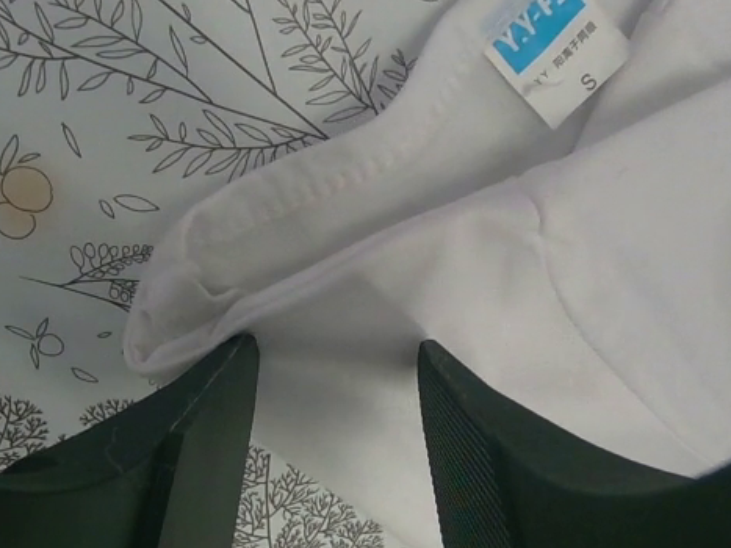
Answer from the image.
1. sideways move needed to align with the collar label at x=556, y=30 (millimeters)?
right by 51
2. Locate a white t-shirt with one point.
x=631, y=226
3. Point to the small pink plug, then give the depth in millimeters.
Not found
